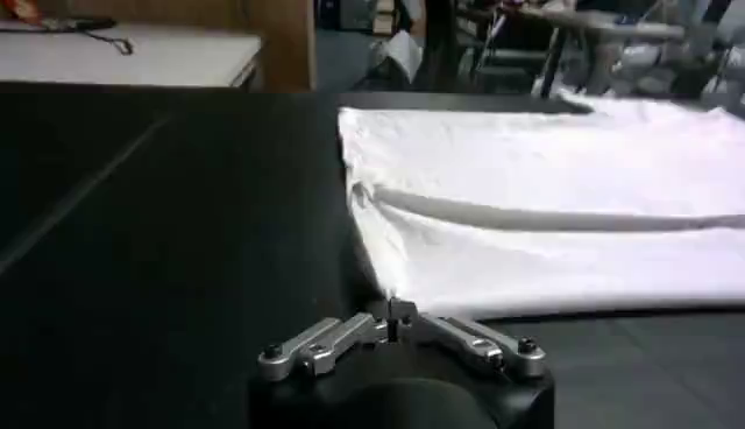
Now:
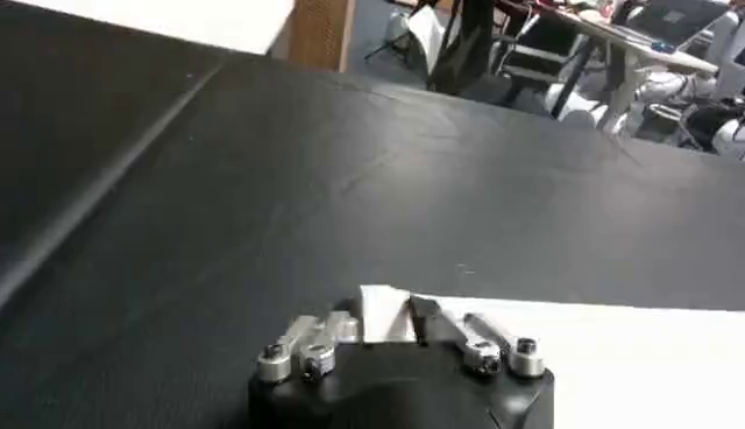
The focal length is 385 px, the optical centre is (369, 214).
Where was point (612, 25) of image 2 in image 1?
[575, 11]
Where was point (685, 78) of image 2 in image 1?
[658, 47]
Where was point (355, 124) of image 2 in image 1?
[306, 127]
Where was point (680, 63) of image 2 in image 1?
[645, 33]
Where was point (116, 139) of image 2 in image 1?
[87, 168]
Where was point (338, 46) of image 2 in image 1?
[307, 75]
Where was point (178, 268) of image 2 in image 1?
[135, 254]
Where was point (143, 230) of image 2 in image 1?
[106, 230]
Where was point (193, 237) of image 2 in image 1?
[150, 230]
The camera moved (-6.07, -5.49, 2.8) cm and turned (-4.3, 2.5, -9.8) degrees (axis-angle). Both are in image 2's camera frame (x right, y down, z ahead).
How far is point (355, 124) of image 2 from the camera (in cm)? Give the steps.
In image 1: (306, 127)
Lens distortion: small
Without the rotation = (306, 127) rotated by (4.3, -2.5, 9.8) degrees = (306, 84)
Disparity in x = 306 - 355 = -49 px
Pixels from centre = 306 - 369 = -63 px
Depth = (focal length × move right - pixels from centre × move ahead) / disparity = (385 × (-6.07) - (-63) × 2.8) / (-49) = (-2336.95 - (-176.4)) / (-49) = -2160.55 / (-49) = 44.1 cm
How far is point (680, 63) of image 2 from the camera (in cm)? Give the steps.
In image 1: (645, 33)
Lens distortion: small
Without the rotation = (645, 33) rotated by (4.3, -2.5, 9.8) degrees = (658, 52)
Disparity in x = 658 - 680 = -22 px
Pixels from centre = 658 - 369 = 289 px
Depth = (focal length × move right - pixels from centre × move ahead) / disparity = (385 × (-6.07) - 289 × 2.8) / (-22) = (-2336.95 - 809.2) / (-22) = -3146.15 / (-22) = 143.0 cm
